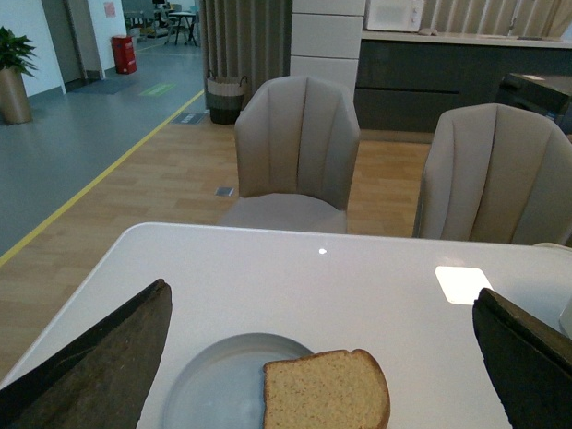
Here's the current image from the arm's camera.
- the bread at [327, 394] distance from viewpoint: 16.3 in
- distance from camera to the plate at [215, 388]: 17.9 in
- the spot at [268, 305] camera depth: 23.3 in
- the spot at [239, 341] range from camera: 19.9 in
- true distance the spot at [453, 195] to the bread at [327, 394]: 33.8 in
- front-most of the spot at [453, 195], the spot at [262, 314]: the spot at [262, 314]
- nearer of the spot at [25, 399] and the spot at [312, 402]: the spot at [25, 399]
